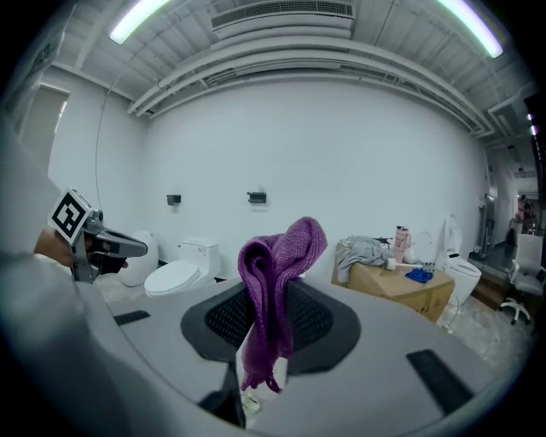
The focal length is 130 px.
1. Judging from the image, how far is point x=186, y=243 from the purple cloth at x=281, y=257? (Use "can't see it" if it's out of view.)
That's roughly 1.36 m.
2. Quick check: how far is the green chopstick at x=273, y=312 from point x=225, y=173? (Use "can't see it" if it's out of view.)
can't see it
